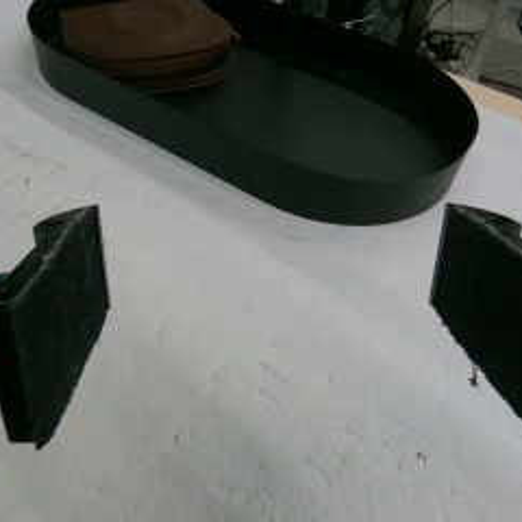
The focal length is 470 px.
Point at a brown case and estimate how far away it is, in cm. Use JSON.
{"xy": [157, 42], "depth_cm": 28.6}
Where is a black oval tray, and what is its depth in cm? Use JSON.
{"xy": [333, 127], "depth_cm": 29.6}
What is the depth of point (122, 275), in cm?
20.7
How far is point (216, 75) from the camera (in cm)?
31.3
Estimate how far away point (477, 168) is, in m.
0.28
